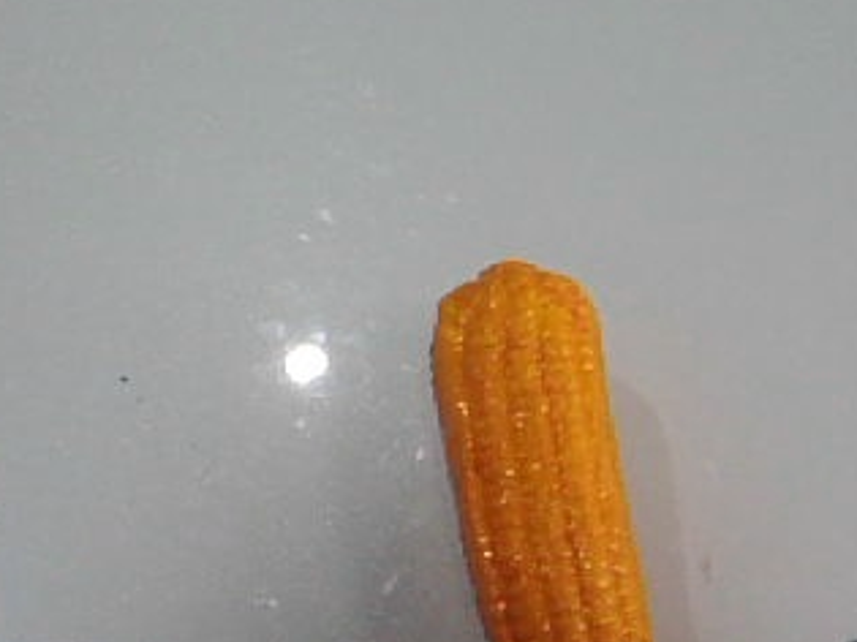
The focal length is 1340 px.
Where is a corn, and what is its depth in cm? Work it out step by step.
Pixel: (518, 360)
Edge pixels: (467, 545), (631, 517)
Span in the image = sqrt((631 - 467)**2 + (545 - 517)**2) = 166 px
Real span ~ 4.0 cm
Depth = focal length * real span / span in the image = 1340 * 4.0 / 166 = 32.3 cm
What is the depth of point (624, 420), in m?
0.371
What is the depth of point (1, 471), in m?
0.399
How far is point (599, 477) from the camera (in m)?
0.324
